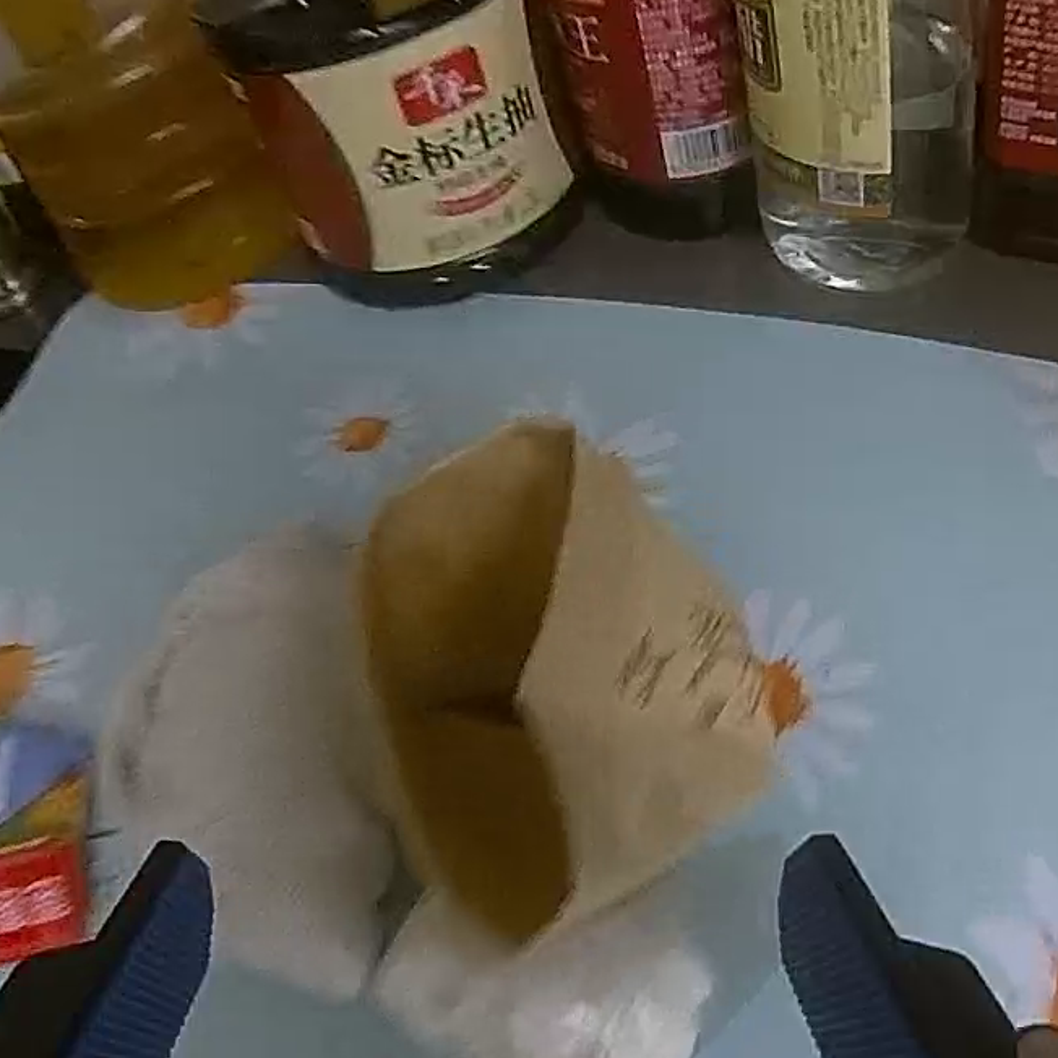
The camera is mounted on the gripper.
Question: Tell me the width of the brown paper bag seen at x=565, y=670 in the real world. Use centimeters. Use a full sentence.
Answer: The estimated width of the brown paper bag seen at x=565, y=670 is 6.6 cm.

Question: Which is the closer of the two, the white tissue seen at x=232, y=737 or the brown paper bag seen at x=565, y=670? Use a full sentence.
Answer: Of the white tissue seen at x=232, y=737 and the brown paper bag seen at x=565, y=670, nearest the camera position is the brown paper bag.

